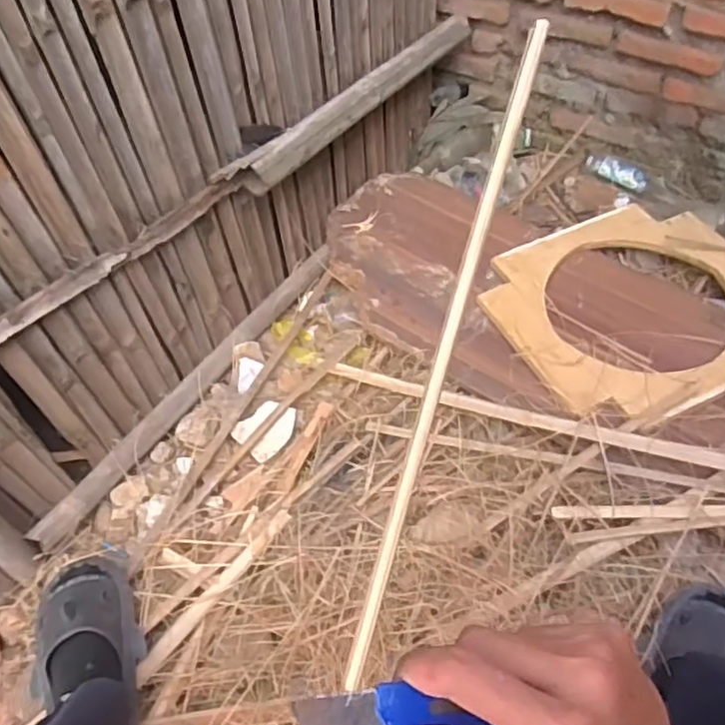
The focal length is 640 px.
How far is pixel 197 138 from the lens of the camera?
1.013 metres

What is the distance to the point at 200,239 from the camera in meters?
1.092

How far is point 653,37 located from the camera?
1329 mm

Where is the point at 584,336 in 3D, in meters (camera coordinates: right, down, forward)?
(0.385, -0.045, 1.126)

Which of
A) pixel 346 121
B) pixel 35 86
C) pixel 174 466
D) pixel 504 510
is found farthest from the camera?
pixel 346 121

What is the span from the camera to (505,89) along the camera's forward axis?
62.96 inches

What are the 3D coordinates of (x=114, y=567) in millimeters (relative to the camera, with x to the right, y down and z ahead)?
(-359, 297, 912)

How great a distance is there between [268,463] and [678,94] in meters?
1.123

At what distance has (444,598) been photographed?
86.2 centimetres

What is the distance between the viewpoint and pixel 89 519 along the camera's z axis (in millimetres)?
1007

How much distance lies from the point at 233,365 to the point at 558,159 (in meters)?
0.874

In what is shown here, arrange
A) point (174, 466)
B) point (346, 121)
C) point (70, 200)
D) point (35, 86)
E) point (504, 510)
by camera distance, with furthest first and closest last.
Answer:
point (346, 121) > point (174, 466) > point (504, 510) > point (70, 200) > point (35, 86)

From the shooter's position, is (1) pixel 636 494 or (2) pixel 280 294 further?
(2) pixel 280 294

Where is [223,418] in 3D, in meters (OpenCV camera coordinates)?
(-0.243, 0.099, 1.111)

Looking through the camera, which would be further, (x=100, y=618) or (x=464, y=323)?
(x=464, y=323)

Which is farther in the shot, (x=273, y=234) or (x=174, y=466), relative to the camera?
(x=273, y=234)

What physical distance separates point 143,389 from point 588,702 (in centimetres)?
96.7

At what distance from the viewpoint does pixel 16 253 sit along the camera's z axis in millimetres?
836

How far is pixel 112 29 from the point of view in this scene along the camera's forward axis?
0.839 m

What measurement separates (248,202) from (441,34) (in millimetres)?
619

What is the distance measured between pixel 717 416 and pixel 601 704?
0.902m

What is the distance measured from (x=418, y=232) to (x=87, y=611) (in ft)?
3.100

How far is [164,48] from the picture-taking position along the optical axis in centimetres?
90.8
